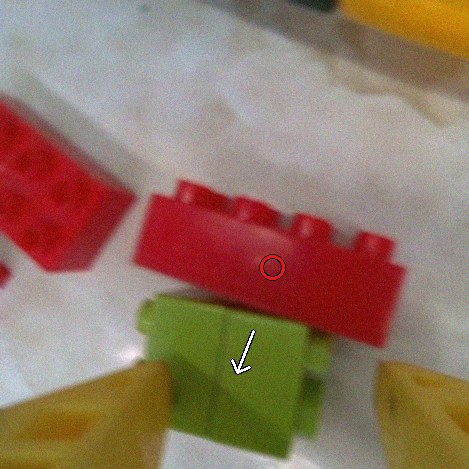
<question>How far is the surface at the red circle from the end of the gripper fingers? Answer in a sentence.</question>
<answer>Measured from the fingertips, the surface at the red circle is 2.7 centimeters away.</answer>
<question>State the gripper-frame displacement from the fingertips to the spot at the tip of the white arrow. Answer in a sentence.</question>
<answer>For the jaws to reach the spot at the tip of the white arrow, they need to travel 0.9 centimeters left, 0.4 centimeters up and 0.1 centimeters back.</answer>
